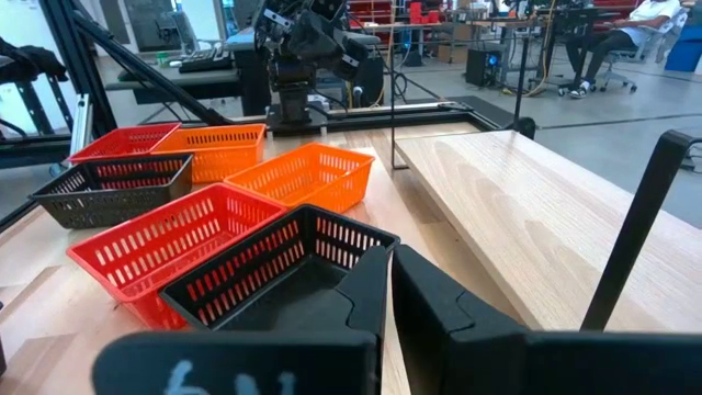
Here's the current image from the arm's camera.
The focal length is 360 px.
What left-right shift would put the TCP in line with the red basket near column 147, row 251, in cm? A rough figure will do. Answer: Looks like 22 cm to the left.
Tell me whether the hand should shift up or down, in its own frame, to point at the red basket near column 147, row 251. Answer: In gripper coordinates, the vertical direction toward the red basket near column 147, row 251 is down.
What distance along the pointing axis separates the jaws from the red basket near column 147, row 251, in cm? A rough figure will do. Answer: Roughly 22 cm ahead of the tips.
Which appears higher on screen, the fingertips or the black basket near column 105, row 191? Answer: In the 2D image, the black basket near column 105, row 191 appears higher than the fingertips.
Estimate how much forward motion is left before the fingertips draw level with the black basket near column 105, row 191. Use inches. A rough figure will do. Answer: About 12 in.
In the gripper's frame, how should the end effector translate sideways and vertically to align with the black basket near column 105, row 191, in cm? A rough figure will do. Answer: The gripper should go 31 cm to the left and 8 cm down.
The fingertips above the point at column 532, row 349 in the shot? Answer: Yes.
